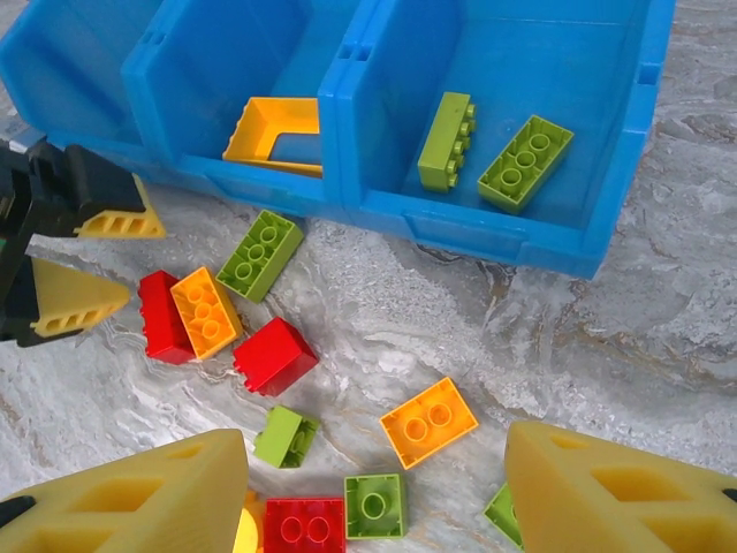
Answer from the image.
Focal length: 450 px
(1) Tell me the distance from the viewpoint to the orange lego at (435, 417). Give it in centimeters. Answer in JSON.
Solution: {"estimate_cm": 25.6}
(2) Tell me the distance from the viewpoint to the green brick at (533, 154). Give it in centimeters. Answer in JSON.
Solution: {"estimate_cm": 29.5}
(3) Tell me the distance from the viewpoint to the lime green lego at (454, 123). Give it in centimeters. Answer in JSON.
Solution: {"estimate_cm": 30.8}
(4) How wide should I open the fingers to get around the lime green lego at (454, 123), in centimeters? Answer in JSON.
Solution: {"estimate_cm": 2.8}
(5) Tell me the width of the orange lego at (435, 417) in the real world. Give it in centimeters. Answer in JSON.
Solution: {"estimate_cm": 3.1}
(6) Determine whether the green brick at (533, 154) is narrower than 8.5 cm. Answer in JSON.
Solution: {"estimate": true}
